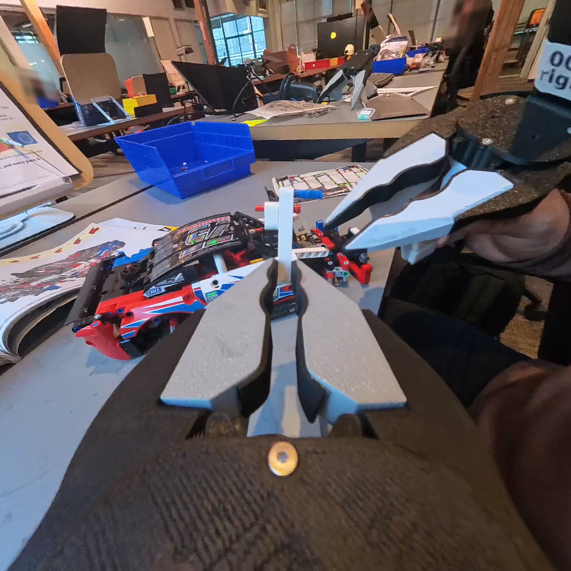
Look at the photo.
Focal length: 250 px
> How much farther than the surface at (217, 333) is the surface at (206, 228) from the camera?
6.3in.
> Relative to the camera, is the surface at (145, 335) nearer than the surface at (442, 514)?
No.
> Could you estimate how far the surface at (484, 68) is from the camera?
101.8in.
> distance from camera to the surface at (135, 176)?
27.6in.
